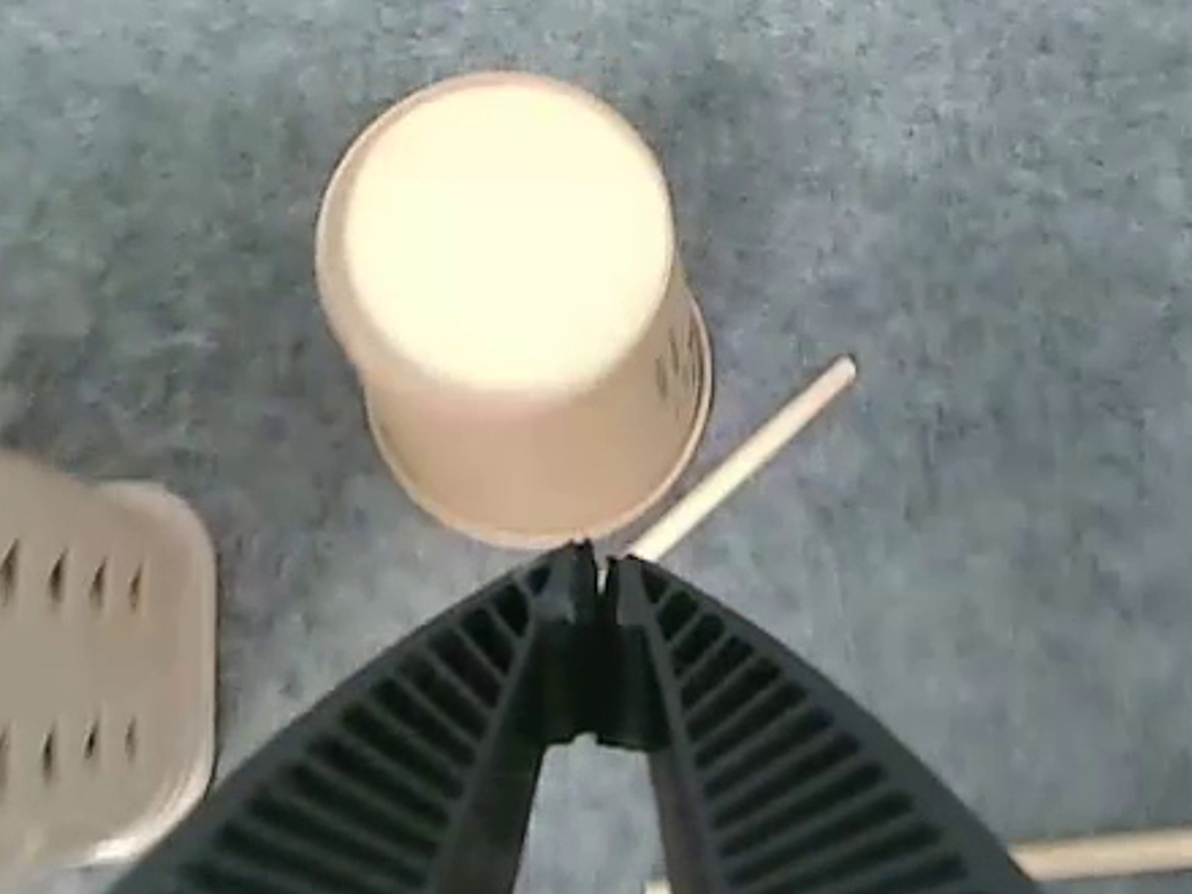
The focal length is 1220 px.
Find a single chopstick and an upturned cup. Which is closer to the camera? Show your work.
Single chopstick: pixel (742, 463), depth ≈ 26.4 cm
Upturned cup: pixel (511, 292), depth ≈ 18.4 cm
Compare the depths: 18.4 < 26.4
Closer to the camera: upturned cup
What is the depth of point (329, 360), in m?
0.268
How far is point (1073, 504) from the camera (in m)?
0.265
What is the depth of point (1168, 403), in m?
0.271
